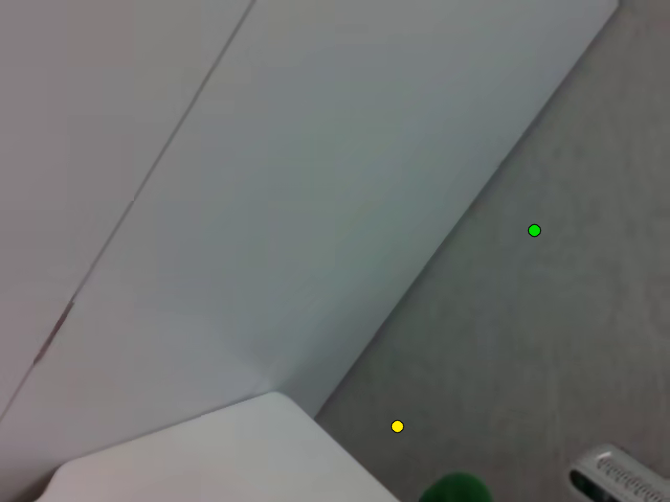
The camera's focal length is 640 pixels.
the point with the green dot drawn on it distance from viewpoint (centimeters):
100.2
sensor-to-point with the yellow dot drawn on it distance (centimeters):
108.1
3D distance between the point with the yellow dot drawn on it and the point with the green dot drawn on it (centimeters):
39.5
